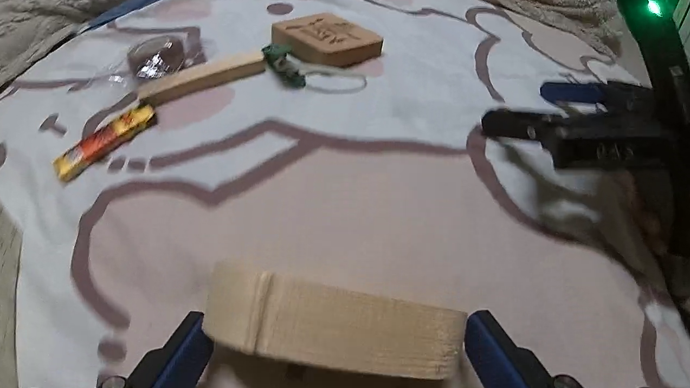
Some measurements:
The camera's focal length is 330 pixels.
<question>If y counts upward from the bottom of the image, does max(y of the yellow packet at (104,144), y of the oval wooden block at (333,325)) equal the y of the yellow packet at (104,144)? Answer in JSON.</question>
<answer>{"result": "yes"}</answer>
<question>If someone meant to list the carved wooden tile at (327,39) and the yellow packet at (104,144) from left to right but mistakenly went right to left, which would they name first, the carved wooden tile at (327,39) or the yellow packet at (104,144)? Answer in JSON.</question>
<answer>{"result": "the carved wooden tile"}</answer>
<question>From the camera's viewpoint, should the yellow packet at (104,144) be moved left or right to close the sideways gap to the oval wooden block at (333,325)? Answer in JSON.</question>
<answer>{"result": "right"}</answer>
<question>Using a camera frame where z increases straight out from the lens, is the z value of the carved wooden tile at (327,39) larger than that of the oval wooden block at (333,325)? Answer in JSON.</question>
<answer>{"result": "yes"}</answer>
